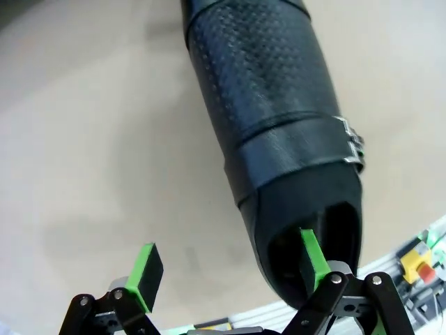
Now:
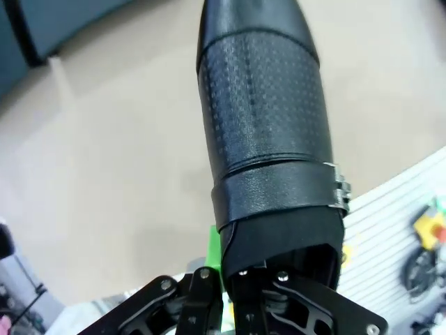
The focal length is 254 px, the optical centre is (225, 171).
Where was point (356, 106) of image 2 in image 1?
[403, 165]
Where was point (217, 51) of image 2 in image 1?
moved
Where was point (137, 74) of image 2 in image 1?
[77, 82]
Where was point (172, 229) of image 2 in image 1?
hidden
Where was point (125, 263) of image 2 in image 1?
hidden
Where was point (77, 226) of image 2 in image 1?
[19, 275]
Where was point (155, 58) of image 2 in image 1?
[109, 55]
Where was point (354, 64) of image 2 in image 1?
[416, 108]
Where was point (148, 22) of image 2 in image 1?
out of view
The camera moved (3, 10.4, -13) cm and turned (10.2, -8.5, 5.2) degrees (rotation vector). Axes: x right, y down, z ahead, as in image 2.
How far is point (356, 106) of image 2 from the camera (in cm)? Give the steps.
In image 1: (403, 165)
Lens distortion: too large to triangulate
Depth ≈ 31.8 cm
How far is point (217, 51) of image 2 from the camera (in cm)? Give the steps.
In image 1: it moved, so can't triangulate
Depth ≈ 11.9 cm
